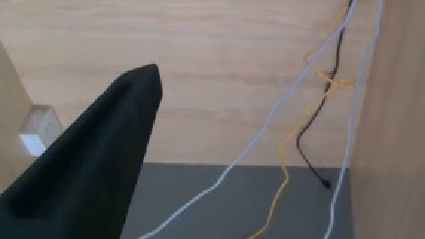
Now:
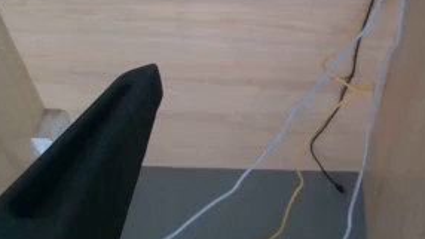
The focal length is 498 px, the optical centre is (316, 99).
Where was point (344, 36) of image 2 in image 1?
[325, 31]
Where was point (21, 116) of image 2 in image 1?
[9, 112]
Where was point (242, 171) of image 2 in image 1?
[225, 167]
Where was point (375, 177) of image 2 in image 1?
[359, 172]
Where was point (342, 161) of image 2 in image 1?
[328, 156]
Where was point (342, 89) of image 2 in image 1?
[326, 85]
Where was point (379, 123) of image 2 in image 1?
[363, 118]
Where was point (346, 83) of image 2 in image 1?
[330, 79]
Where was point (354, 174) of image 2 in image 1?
[338, 169]
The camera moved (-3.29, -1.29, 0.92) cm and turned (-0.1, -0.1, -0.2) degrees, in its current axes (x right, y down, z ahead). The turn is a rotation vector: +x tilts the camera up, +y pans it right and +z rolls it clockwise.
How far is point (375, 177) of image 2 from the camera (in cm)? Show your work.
Same point in image 1: (359, 172)
Lens distortion: small
Corrected for the turn = (359, 172) rotated by (0.1, 0.1, 0.2) degrees = (360, 171)
Disparity in x = 360 − 375 = -15 px
Pixels from centre = 360 − 316 = 44 px
Depth = (focal length × move right − pixels from centre × move ahead) ÷ disparity = (498 × (-3.29) − 44 × 0.92) ÷ (-15) = (-1638.42 − 40.48) ÷ (-15) = -1678.9 ÷ (-15) = 111.9 cm
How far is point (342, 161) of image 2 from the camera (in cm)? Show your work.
Same point in image 1: (328, 156)
Lens distortion: small
Corrected for the turn = (328, 156) rotated by (0.1, 0.1, 0.2) degrees = (329, 155)
Disparity in x = 329 − 342 = -13 px
Pixels from centre = 329 − 316 = 13 px
Depth = (focal length × move right − pixels from centre × move ahead) ÷ disparity = (498 × (-3.29) − 13 × 0.92) ÷ (-13) = (-1638.42 − 11.96) ÷ (-13) = -1650.38 ÷ (-13) = 127.0 cm
